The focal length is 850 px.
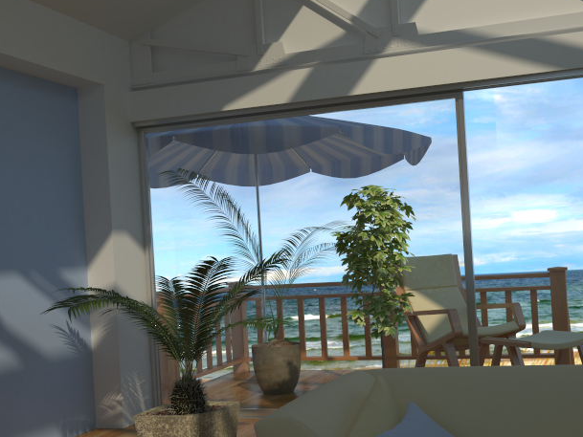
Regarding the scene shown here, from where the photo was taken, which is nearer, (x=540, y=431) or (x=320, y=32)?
(x=540, y=431)

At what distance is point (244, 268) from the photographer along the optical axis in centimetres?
556

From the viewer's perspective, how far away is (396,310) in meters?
4.58

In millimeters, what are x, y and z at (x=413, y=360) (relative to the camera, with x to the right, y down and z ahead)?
(746, 875, 5179)

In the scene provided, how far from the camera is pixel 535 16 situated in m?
4.96

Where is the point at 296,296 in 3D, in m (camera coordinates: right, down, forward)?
(0.03, 0.50, 5.44)

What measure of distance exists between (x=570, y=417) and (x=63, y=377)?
137 inches

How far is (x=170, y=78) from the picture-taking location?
5685mm

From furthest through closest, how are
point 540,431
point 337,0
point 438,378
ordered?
point 337,0 > point 438,378 > point 540,431

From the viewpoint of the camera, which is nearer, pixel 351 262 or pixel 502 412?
pixel 502 412

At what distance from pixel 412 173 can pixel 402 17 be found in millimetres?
950

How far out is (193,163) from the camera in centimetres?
570

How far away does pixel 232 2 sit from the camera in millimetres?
5601

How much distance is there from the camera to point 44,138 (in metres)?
5.15

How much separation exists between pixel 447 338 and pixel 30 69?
2.92 meters

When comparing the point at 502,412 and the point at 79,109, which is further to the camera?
the point at 79,109

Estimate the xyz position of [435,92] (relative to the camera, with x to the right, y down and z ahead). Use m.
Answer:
(0.86, -0.76, 5.14)

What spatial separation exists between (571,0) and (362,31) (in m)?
1.23

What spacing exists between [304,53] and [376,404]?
3.39 metres

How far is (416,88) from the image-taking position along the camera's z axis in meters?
5.12

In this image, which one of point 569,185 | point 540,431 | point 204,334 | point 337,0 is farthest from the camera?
point 569,185

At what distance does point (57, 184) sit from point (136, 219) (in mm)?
655

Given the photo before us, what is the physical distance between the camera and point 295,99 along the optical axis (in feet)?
17.5
